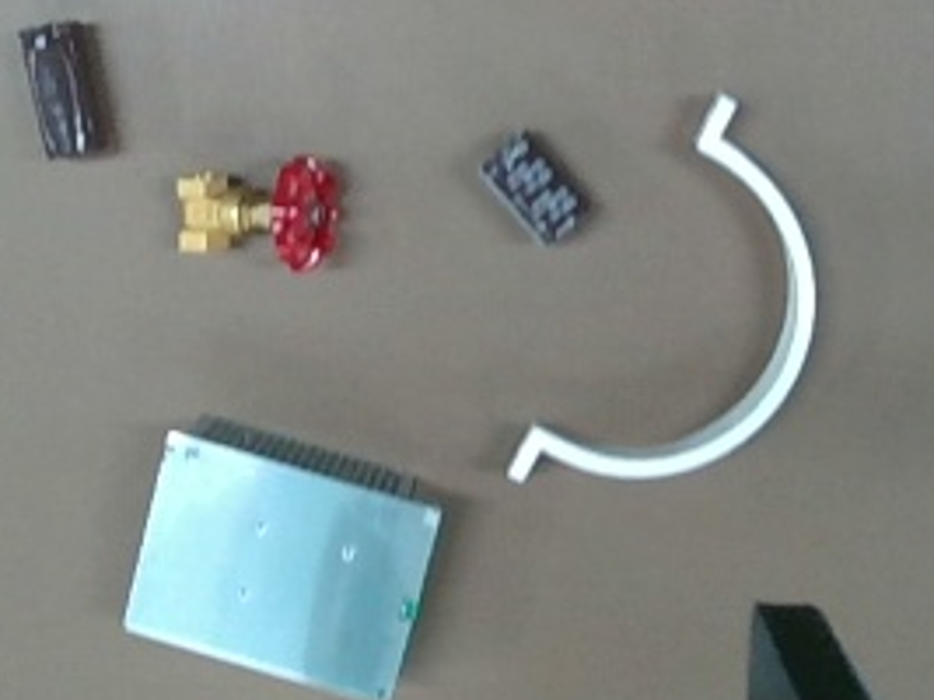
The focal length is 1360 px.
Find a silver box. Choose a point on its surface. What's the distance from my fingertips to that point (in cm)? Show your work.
Where the fingertips would meet: pixel (349, 678), depth ≈ 16.4 cm
Silver box: pixel (288, 551), depth ≈ 61.8 cm
Forward = object depth - fingertip depth = 61.8 - 16.4 = 45.4 cm
Right of the fingertips ≈ -5.6 cm
Down from the fingertips ≈ 11.4 cm
Total distance = sqrt(forward^2 + right^2 + down^2) = sqrt(45.4^2 + (-5.6)^2 + 11.4^2) = 47.1 cm
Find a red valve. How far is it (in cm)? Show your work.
Position in the image: (302, 211)
Edge pixels: (296, 271), (311, 160)
Size in pixels = sqrt((311 - 296)^2 + (271 - 160)^2) = 112 px
Actual size ≈ 5.0 cm
Depth = focal length * actual size / size in pixels = 1360 * 5.0 / 112 = 60.7 cm
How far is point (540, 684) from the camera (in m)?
0.65
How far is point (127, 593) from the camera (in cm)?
66.6
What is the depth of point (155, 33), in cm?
63.9
